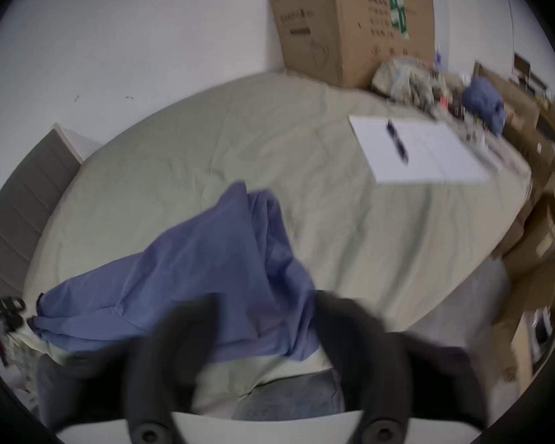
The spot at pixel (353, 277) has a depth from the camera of 19.5cm.
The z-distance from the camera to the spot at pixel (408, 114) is 37.9cm.
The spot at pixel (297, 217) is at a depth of 25.1cm.
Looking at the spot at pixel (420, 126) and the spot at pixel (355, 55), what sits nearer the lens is the spot at pixel (420, 126).
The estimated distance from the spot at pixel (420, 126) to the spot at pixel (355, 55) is 32.5cm.
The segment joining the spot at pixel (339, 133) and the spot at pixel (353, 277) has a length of 29.2cm.
